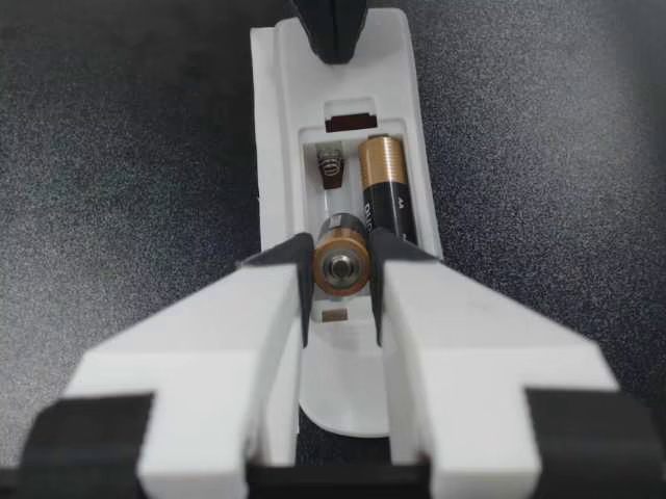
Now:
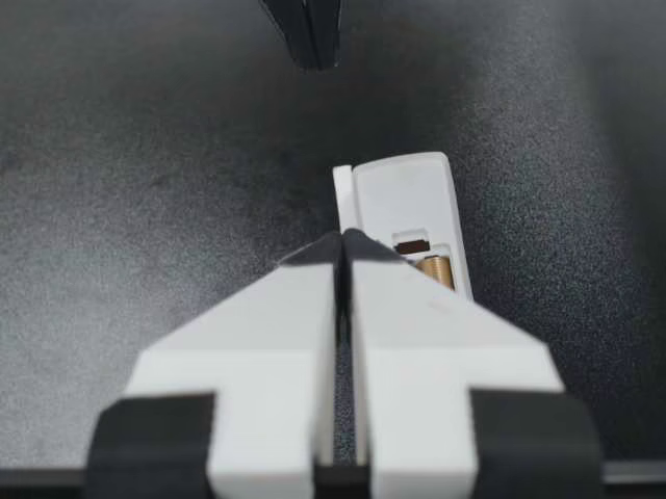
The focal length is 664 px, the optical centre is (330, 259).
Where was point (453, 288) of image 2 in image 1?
[405, 181]
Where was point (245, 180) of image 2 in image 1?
[127, 38]
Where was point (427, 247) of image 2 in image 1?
[373, 124]
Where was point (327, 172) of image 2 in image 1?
[242, 34]
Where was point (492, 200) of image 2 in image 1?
[462, 83]
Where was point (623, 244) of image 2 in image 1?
[634, 149]
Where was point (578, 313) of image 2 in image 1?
[571, 233]
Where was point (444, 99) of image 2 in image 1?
out of view
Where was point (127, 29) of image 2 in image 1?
out of view
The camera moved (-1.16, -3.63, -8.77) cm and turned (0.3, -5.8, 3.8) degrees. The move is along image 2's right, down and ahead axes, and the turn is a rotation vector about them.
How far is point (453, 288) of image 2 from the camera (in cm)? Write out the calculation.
Match in image 1: (405, 181)
Lens distortion: small
With the camera's turn undone = (405, 181) rotated by (-0.3, 5.8, -3.8) degrees = (469, 176)
Shift in y = 176 − 288 = -112 px
Pixels from centre = 176 − 259 = -83 px
Depth = (focal length × move down − pixels from centre × move ahead) ÷ shift = (664 × (-3.63) − (-83) × (-8.77)) ÷ (-112) = (-2410.32 − 727.91) ÷ (-112) = -3138.23 ÷ (-112) = 28.0 cm
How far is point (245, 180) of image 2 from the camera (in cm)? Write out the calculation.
Match in image 1: (127, 38)
Lens distortion: small
With the camera's turn undone = (127, 38) rotated by (-0.3, 5.8, -3.8) degrees = (185, 59)
Shift in y = 59 − 180 = -121 px
Pixels from centre = 59 − 259 = -200 px
Depth = (focal length × move down − pixels from centre × move ahead) ÷ shift = (664 × (-3.63) − (-200) × (-8.77)) ÷ (-121) = (-2410.32 − 1754) ÷ (-121) = -4164.32 ÷ (-121) = 34.4 cm
